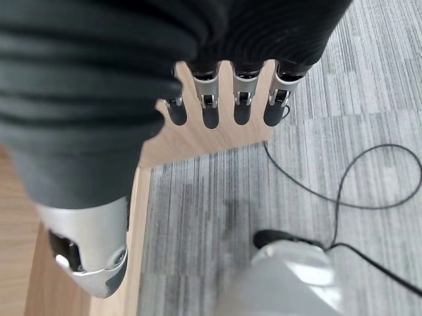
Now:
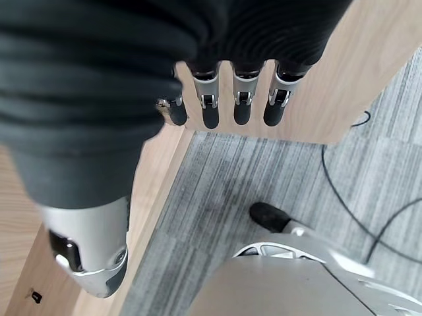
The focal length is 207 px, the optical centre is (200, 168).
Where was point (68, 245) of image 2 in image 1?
on the gripper
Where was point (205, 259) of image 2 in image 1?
[199, 282]
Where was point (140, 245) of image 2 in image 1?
[130, 295]
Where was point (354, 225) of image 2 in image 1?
[314, 198]
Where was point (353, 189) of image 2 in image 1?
[301, 169]
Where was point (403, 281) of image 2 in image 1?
[375, 233]
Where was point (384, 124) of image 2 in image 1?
[304, 108]
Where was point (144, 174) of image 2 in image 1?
hidden
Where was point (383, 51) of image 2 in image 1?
hidden
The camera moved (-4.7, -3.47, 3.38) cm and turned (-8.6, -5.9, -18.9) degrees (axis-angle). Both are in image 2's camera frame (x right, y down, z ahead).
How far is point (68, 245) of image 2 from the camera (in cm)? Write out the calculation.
Match in image 1: it moves with the camera, so can't triangulate
Depth ≈ 6.4 cm
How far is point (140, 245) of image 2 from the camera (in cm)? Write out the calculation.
Match in image 1: (130, 295)
Lens distortion: small
Corrected for the turn = (130, 295) rotated by (8.6, 5.9, 18.9) degrees = (128, 230)
Shift in y = 230 − 245 = -15 px
Pixels from centre = 230 − 168 = 62 px
Depth = (focal length × move down − pixels from centre × move ahead) / shift = (207 × (-3.47) − 62 × 3.38) / (-15) = (-718.29 − 209.56) / (-15) = -927.85 / (-15) = 61.9 cm
